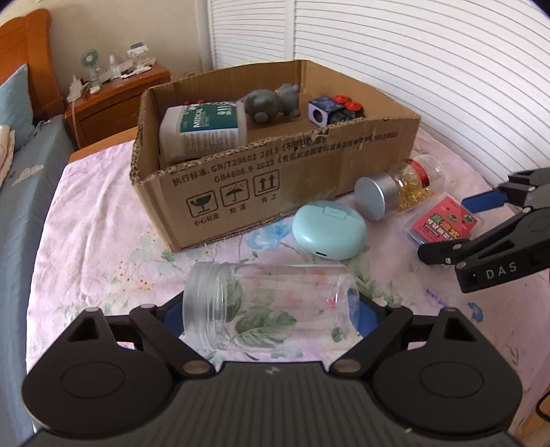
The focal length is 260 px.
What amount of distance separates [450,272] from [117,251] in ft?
0.967

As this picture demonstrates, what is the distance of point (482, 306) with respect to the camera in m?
0.155

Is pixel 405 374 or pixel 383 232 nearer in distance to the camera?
pixel 405 374

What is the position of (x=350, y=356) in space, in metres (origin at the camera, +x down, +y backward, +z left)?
(0.035, -0.063, -0.022)

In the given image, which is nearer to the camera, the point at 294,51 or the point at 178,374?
the point at 178,374

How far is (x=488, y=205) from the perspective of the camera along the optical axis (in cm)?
18.7

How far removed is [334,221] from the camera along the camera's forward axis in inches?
7.48

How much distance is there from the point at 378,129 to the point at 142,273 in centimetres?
22.5

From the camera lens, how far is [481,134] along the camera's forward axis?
0.333 metres

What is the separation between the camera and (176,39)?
102.6cm

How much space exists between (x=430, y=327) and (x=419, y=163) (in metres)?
0.177

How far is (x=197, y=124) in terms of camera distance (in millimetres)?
214

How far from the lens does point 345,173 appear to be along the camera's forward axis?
20.9cm

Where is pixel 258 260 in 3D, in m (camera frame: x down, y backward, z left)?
(0.023, -0.195, 0.011)

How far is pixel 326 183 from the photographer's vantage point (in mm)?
209

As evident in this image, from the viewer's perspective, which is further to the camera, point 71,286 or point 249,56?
point 249,56

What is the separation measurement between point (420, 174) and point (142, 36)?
4.698 feet

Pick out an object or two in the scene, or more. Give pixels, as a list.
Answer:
- clear jar [272,306]
